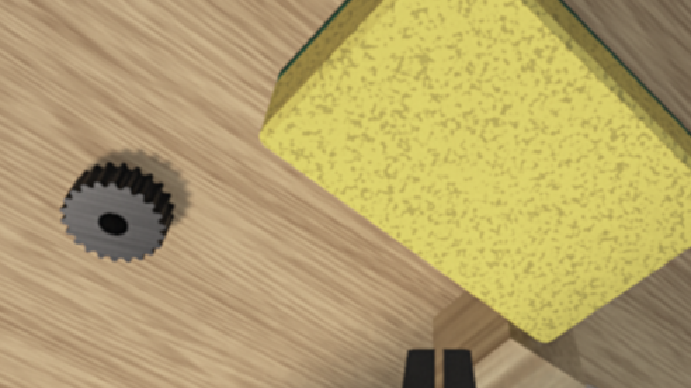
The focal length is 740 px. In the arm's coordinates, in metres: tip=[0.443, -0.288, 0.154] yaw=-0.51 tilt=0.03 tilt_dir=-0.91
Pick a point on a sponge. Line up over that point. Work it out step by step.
Sponge: at (495, 138)
Where the gripper would land: (430, 137)
Offset right in the picture ≈ 0.016 m
Offset up in the picture ≈ 0.000 m
Picture right, in the arm's axes = (cos(yaw), sin(yaw)) = (cos(-0.51), sin(-0.51)) = (0.873, -0.488)
Picture up, in the arm's axes = (-sin(yaw), cos(yaw)) = (0.488, 0.873)
Move = offset right * picture right + offset up * picture up = 0.016 * (0.873, -0.488) + 0.000 * (0.488, 0.873) = (0.014, -0.008) m
Goal = tip + move = (0.443, -0.288) + (0.014, -0.008) = (0.457, -0.296) m
Distance to move = sqrt(0.014^2 + (-0.008)^2) = 0.016 m
Already lined up (within 0.02 m)? 0.016 < 0.02, so yes
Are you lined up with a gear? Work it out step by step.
Gear: at (124, 200)
Where the gripper would land: (430, 137)
Offset right in the picture ≈ -0.094 m
Offset up in the picture ≈ -0.035 m
Picture right, in the arm's axes = (cos(yaw), sin(yaw)) = (cos(-0.51), sin(-0.51)) = (0.873, -0.488)
Picture up, in the arm's axes = (-sin(yaw), cos(yaw)) = (0.488, 0.873)
Move = offset right * picture right + offset up * picture up = -0.094 * (0.873, -0.488) + (-0.035) * (0.488, 0.873) = (-0.099, 0.015) m
Goal = tip + move = (0.443, -0.288) + (-0.099, 0.015) = (0.344, -0.273) m
Distance to move = sqrt((-0.099)^2 + 0.015^2) = 0.100 m
Lined up (within 0.02 m)? 0.100 >= 0.02, so no
